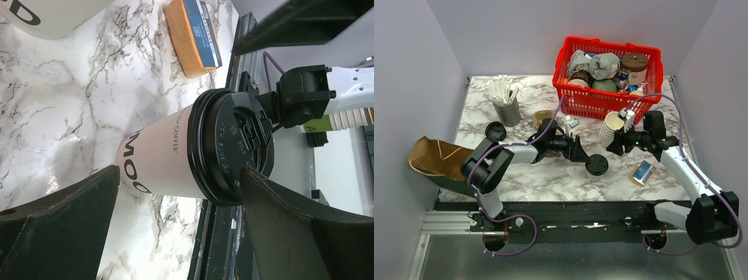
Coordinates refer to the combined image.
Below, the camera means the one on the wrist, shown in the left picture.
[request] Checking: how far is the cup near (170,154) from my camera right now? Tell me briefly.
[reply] From the viewpoint of this photo, the cup near (170,154) is 16.3 cm away.
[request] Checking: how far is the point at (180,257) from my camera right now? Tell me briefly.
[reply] From the viewpoint of this photo, the point at (180,257) is 26.4 cm away.
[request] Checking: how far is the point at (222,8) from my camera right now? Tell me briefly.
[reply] From the viewpoint of this photo, the point at (222,8) is 47.7 cm away.
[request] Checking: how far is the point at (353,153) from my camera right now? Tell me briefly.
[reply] From the viewpoint of this photo, the point at (353,153) is 208.4 cm away.
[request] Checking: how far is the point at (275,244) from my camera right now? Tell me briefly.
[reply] From the viewpoint of this photo, the point at (275,244) is 9.2 cm away.
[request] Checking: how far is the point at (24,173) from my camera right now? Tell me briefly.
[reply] From the viewpoint of this photo, the point at (24,173) is 16.3 cm away.
